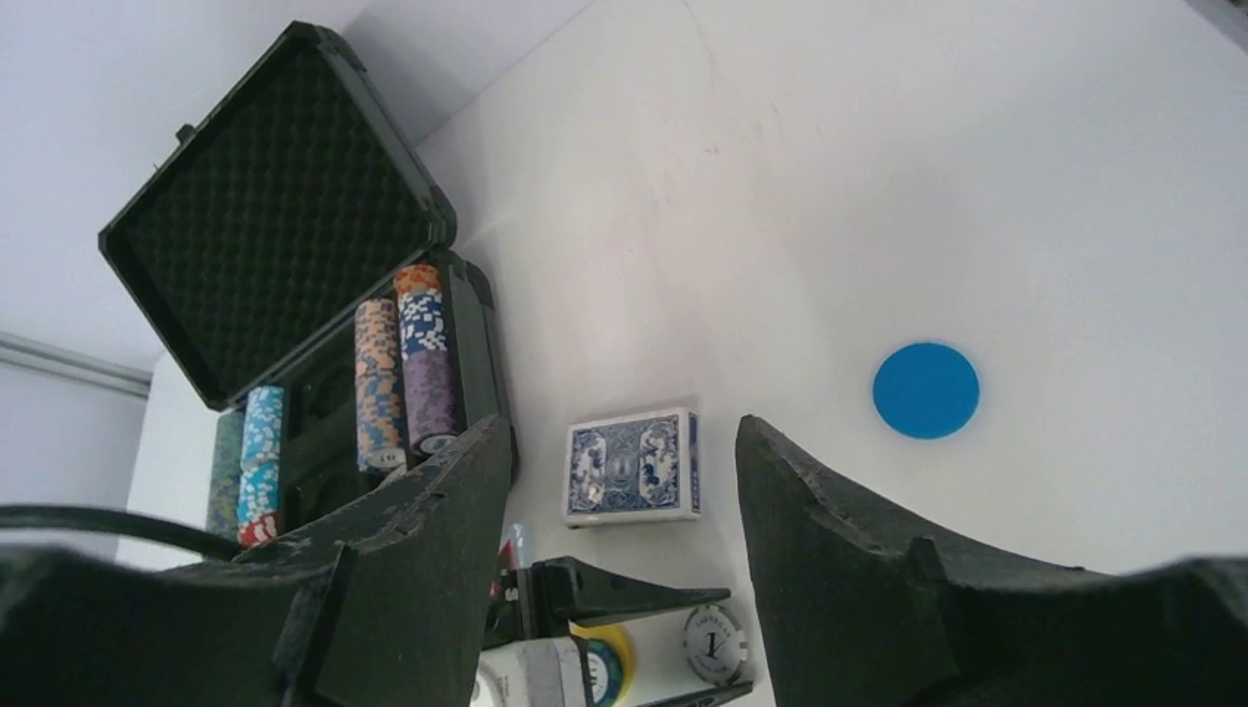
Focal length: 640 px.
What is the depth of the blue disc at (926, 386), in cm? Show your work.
Physical size ~ 5.0 cm
Endpoints: (926, 342), (926, 438)
Size in the image = 438 - 342 = 96 px
Depth = focal length * physical size / size in the image = 640 * 5.0 / 96 = 33.3 cm
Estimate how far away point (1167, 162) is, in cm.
30.0
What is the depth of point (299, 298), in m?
0.59
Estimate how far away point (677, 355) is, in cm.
41.8
